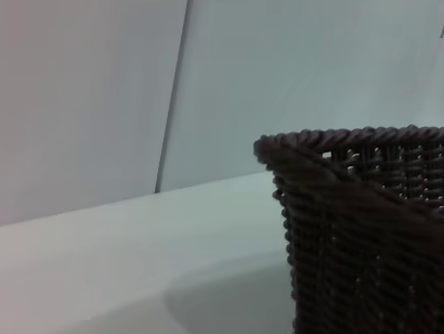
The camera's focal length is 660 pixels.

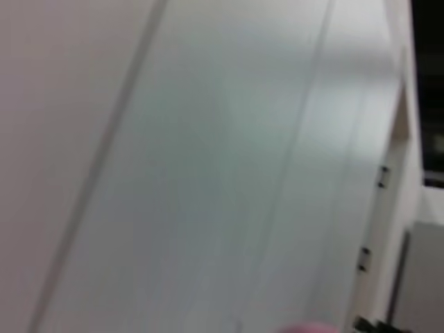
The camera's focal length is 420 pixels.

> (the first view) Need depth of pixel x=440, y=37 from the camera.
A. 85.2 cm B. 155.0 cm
A
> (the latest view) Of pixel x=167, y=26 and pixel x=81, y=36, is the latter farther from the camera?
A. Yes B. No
B
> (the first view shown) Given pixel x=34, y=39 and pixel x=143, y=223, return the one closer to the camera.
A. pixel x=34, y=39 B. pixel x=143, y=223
A
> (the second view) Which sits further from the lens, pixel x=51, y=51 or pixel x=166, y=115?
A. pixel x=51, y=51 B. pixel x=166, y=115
B
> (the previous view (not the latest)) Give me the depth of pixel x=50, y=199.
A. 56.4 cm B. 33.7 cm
A
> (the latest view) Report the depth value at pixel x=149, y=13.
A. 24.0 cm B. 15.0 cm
A
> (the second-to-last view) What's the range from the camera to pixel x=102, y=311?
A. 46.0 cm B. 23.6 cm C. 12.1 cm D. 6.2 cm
A
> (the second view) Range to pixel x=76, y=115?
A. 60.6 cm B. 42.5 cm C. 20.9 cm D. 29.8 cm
C
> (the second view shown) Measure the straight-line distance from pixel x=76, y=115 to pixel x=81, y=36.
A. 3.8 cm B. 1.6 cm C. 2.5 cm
A
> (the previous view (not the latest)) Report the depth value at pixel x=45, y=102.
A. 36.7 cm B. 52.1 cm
B
